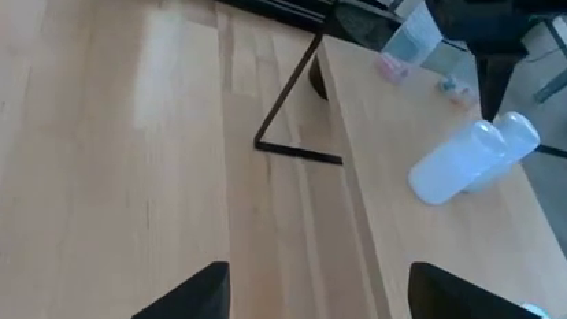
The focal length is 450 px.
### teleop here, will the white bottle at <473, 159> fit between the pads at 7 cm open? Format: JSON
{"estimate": true}

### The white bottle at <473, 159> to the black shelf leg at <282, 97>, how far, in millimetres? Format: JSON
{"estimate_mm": 204}

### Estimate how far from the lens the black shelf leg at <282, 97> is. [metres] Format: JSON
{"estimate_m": 0.432}

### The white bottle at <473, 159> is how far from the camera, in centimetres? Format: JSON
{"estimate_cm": 28.6}

